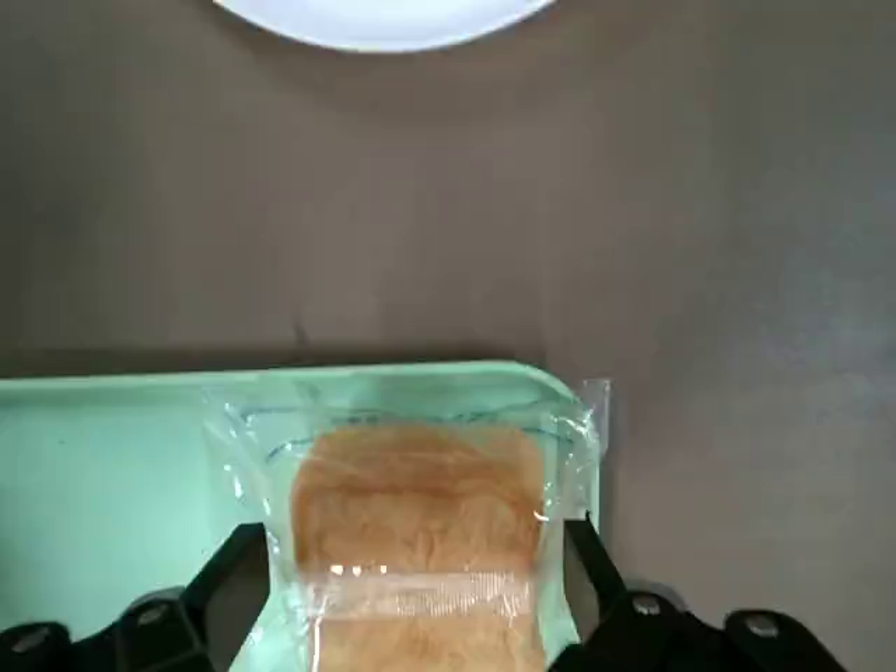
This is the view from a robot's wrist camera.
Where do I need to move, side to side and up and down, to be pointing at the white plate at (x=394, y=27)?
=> The lateral and vertical move bringing the gripper in line with the white plate is 1 cm left and 15 cm up.
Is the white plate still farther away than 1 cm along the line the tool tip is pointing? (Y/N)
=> Y
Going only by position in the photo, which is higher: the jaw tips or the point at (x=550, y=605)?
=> The jaw tips are higher in the photo.
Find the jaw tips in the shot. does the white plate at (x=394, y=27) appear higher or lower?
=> The white plate at (x=394, y=27) is higher in the shot.
